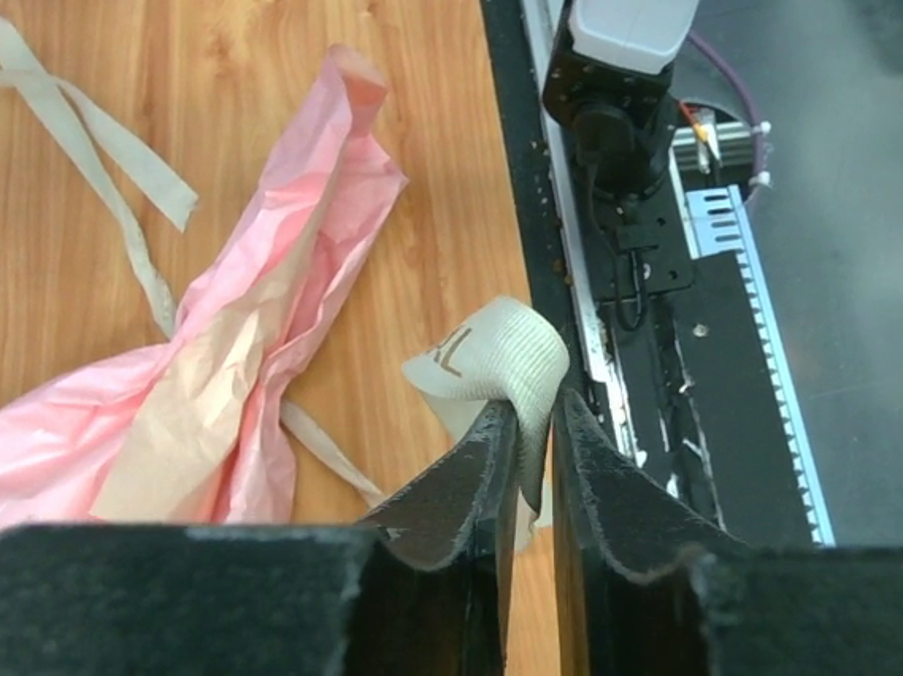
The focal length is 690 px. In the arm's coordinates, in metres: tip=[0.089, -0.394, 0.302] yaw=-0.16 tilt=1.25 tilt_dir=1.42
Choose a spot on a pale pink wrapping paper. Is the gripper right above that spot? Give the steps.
Pale pink wrapping paper: at (18, 472)
Going straight down, the gripper lands at: (536, 399)
Gap right in the image ≈ -0.284 m
Gap up in the image ≈ 0.013 m (measured in the arm's xy plane; from this camera angle, the point appears below the landing spot)
Image right, in the arm's axes = (cos(yaw), sin(yaw)) = (cos(-0.16), sin(-0.16)) = (0.987, -0.159)
Image up, in the arm's axes = (-sin(yaw), cos(yaw)) = (0.159, 0.987)
Move = gap right × image right + gap up × image up = -0.284 × (0.987, -0.159) + 0.013 × (0.159, 0.987) = (-0.278, 0.058) m
Target = tip + move = (0.089, -0.394) + (-0.278, 0.058) = (-0.189, -0.336) m
Distance to move = √((-0.278)² + 0.058²) = 0.284 m
Lined up (within 0.02 m)? 0.284 ≥ 0.02, so no
